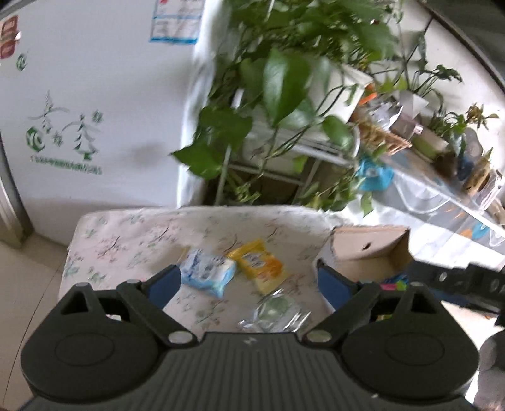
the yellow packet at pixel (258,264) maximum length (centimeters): 8.4
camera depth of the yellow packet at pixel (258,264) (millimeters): 342
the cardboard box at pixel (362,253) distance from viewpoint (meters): 0.382
